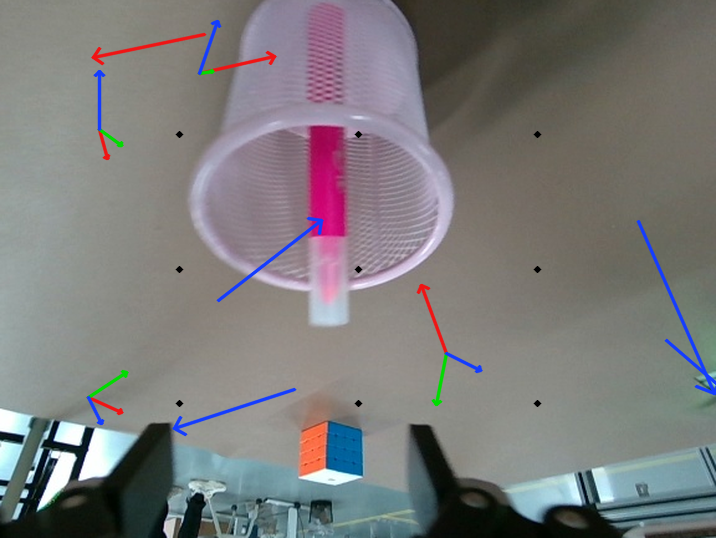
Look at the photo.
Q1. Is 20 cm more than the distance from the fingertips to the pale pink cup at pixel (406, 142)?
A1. yes

